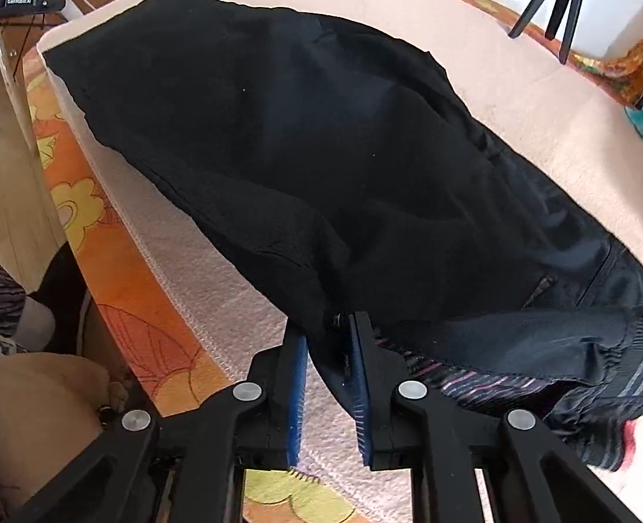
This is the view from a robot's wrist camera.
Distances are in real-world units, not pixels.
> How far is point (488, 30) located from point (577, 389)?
429 millimetres
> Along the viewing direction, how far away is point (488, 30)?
356 millimetres
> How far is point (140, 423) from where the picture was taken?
66 millimetres
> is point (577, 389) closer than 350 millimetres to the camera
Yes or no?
yes
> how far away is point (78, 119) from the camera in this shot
249 millimetres
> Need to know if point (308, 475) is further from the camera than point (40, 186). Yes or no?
no
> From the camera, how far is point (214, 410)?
73 millimetres
